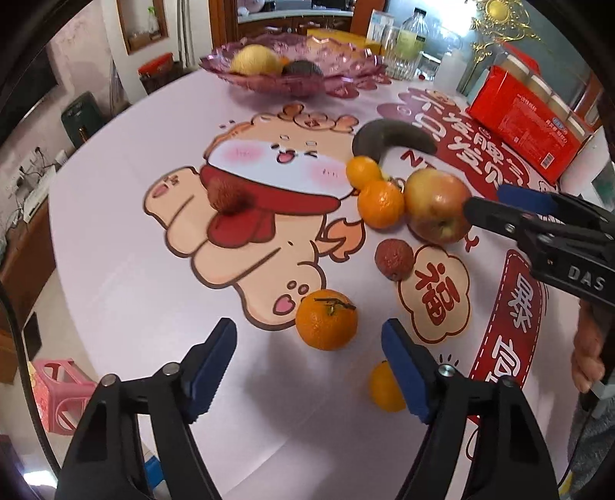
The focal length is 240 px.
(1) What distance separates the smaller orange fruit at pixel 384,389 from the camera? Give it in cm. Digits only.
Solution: 12.6
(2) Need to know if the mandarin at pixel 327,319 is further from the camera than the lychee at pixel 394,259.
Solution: No
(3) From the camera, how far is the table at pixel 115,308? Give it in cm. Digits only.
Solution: 15.3
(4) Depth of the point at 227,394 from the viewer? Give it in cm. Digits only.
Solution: 13.9
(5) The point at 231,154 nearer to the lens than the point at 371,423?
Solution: No
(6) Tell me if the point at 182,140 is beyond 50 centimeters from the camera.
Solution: No
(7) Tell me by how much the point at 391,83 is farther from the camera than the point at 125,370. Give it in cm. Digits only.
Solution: 22.0
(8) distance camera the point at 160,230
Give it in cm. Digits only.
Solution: 18.5
